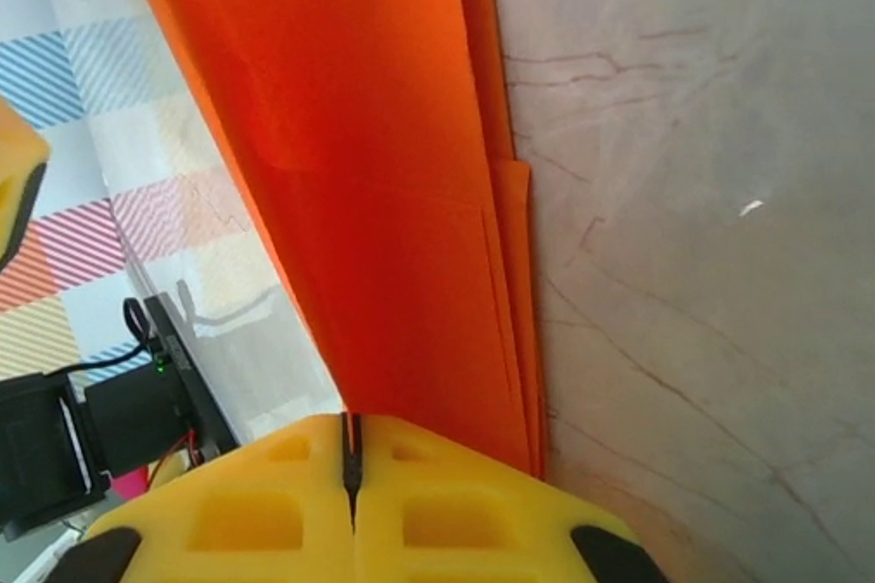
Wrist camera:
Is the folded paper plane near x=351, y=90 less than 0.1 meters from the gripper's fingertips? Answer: Yes
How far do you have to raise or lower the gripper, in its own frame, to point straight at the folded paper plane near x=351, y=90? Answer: Up by 0.047 meters
